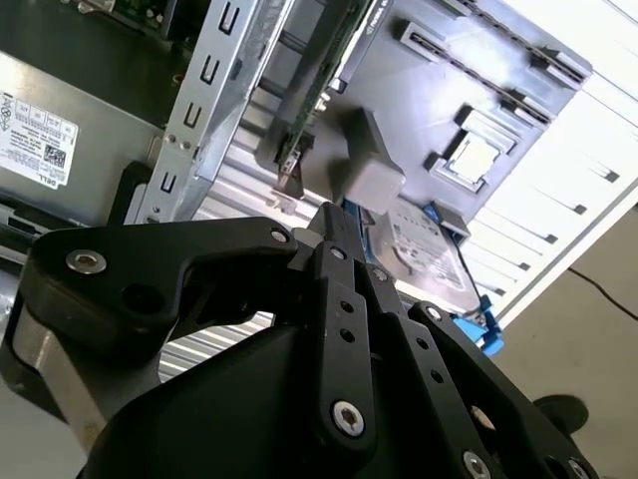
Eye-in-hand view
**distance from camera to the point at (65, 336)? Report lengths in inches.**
I'd estimate 2.6 in.

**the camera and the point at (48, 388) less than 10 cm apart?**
yes

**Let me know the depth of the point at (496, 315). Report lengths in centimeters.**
About 46.9 cm from the camera.

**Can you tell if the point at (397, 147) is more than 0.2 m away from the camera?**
yes

